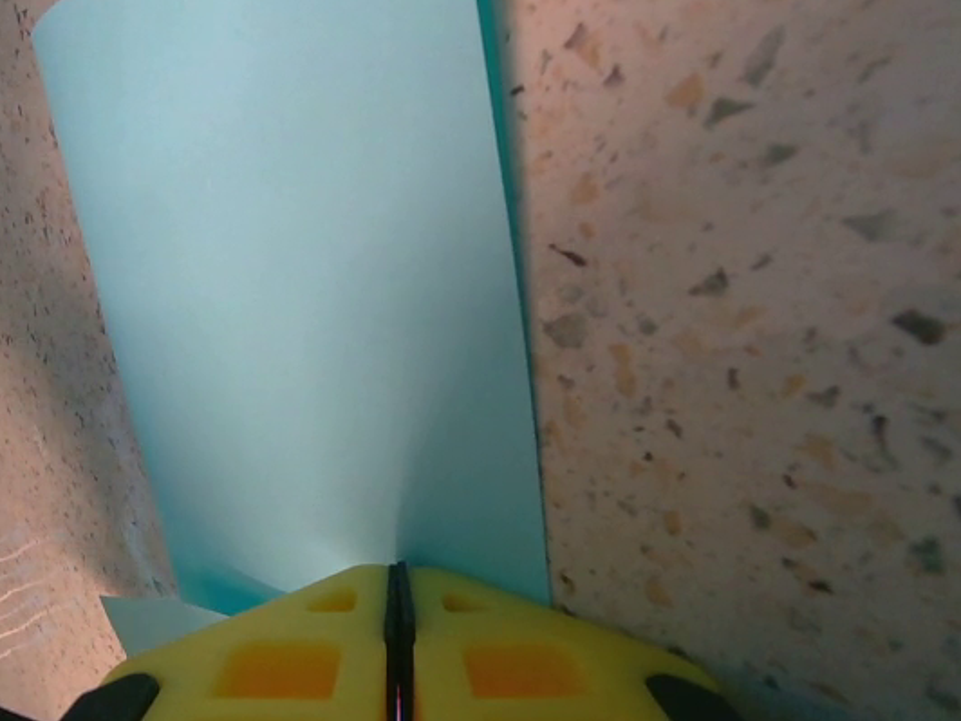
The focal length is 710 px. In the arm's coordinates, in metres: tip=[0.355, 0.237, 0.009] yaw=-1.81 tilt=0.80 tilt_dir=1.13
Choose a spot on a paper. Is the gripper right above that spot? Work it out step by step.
Paper: at (268, 78)
Going straight down, the gripper lands at: (414, 590)
Offset right in the picture ~ -0.024 m
Offset up in the picture ~ 0.066 m
Picture right, in the arm's axes = (cos(yaw), sin(yaw)) = (cos(-1.81), sin(-1.81)) = (-0.237, -0.972)
Picture up, in the arm's axes = (-sin(yaw), cos(yaw)) = (0.972, -0.237)
Move = offset right * picture right + offset up * picture up = -0.024 * (-0.237, -0.972) + 0.066 * (0.972, -0.237) = (0.070, 0.008) m
New position = tip + move = (0.355, 0.237) + (0.070, 0.008) = (0.425, 0.245) m
Distance to move = sqrt(0.070**2 + 0.008**2) = 0.070 m
Lined up (within 0.02 m)? 0.070 >= 0.02, so no
